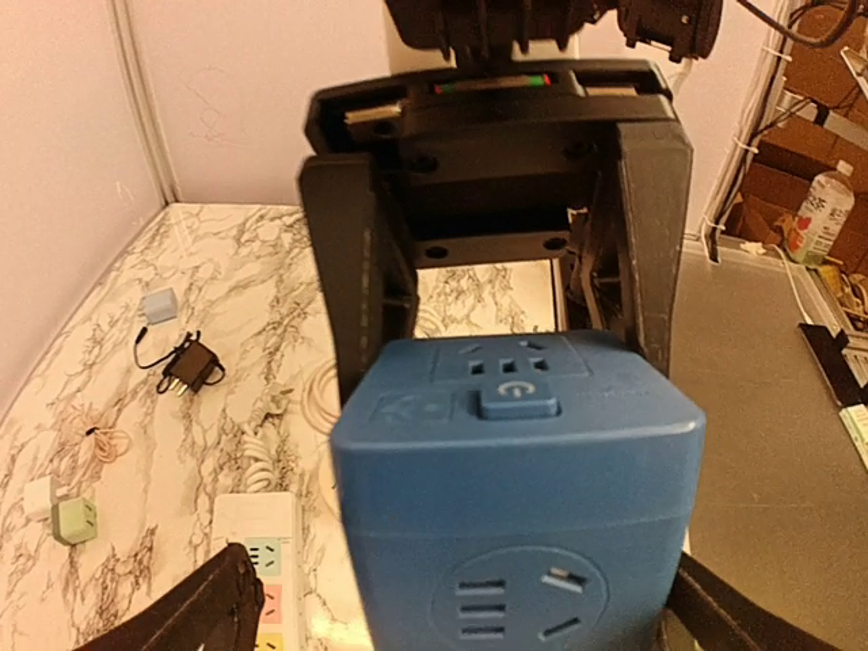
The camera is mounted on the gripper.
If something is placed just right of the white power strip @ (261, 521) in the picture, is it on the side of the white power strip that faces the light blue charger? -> yes
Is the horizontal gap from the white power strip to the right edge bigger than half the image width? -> yes
